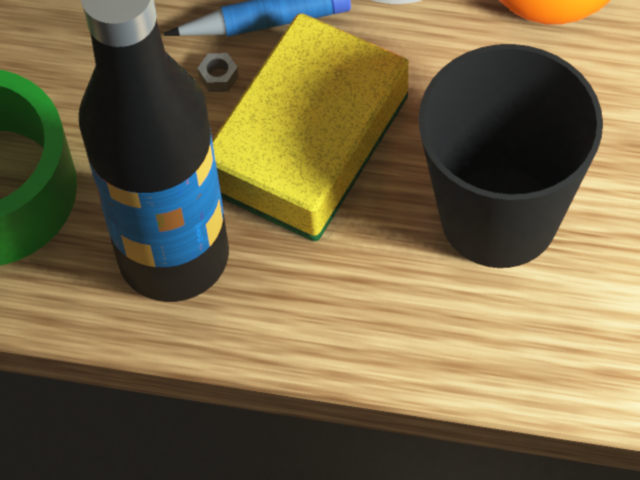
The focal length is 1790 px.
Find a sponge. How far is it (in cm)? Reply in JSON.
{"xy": [308, 125], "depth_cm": 95.1}
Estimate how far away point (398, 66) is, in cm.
96.7
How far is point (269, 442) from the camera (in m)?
1.885
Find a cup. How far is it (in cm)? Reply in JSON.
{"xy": [507, 148], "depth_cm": 95.9}
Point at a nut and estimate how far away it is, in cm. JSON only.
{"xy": [214, 64], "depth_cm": 100.8}
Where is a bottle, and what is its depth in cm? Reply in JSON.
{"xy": [151, 156], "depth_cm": 81.8}
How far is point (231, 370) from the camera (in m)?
0.924
